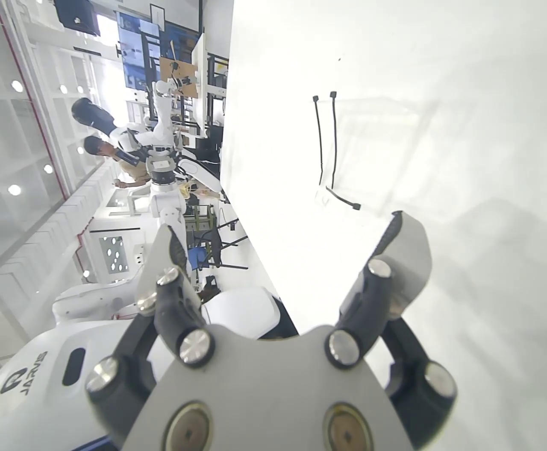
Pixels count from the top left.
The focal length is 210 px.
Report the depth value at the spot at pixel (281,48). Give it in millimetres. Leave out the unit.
315

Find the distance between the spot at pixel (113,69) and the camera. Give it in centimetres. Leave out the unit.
405.3

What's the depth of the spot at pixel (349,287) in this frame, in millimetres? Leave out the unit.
208

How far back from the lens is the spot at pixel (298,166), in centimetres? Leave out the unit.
28.9

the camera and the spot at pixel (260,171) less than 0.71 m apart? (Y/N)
Y

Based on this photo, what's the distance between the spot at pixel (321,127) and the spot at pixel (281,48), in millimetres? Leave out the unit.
189

